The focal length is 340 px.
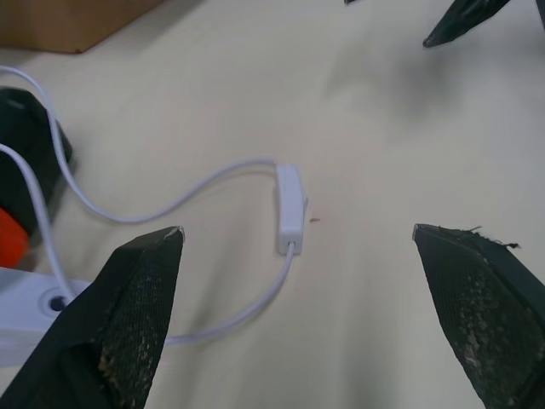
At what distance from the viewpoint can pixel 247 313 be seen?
17.2cm

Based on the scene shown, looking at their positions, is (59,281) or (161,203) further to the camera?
(161,203)

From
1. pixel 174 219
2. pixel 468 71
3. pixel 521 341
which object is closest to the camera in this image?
pixel 521 341

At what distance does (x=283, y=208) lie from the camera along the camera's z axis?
0.20 meters

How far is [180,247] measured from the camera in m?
0.10

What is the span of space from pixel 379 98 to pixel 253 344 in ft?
0.74

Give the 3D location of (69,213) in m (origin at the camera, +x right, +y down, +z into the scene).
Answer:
(-0.140, 0.005, 0.229)

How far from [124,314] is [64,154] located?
23.5 cm

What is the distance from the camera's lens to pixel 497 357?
0.216 ft

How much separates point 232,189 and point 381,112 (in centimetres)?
13.9

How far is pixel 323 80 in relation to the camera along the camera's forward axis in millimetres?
311

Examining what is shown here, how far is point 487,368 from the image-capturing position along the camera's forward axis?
69mm

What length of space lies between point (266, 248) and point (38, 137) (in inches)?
6.89

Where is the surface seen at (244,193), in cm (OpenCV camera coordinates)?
(-1.9, -0.8, 22.9)

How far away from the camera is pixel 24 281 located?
0.521 feet

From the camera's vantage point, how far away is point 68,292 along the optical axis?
16.1 centimetres

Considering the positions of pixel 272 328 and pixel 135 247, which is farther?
pixel 272 328
